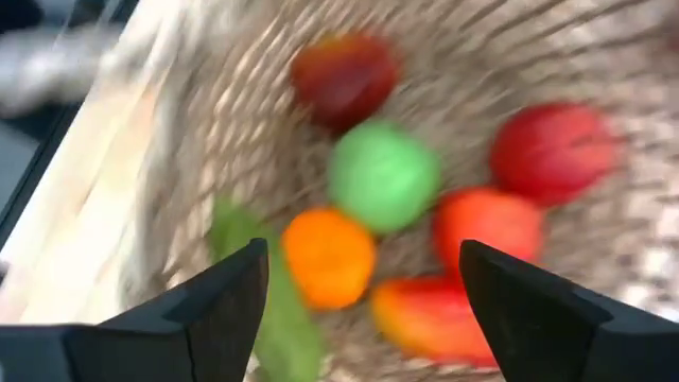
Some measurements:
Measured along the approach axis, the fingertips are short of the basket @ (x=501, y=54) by 9 in.
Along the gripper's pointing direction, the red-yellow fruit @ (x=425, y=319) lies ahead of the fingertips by 4 in.
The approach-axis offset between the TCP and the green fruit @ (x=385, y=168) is 5 in.
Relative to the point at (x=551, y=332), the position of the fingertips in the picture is higher.
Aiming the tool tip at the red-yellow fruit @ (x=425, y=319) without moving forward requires 2 in right and 4 in down.
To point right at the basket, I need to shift 5 in right and 3 in up.
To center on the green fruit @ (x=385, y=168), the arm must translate right.
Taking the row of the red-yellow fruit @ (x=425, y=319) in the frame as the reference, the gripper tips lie above it.
